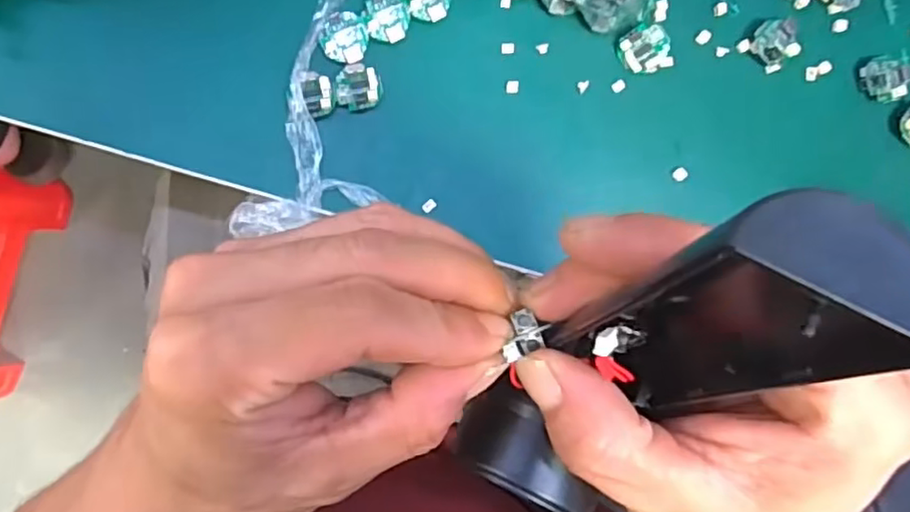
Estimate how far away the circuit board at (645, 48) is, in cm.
32.9
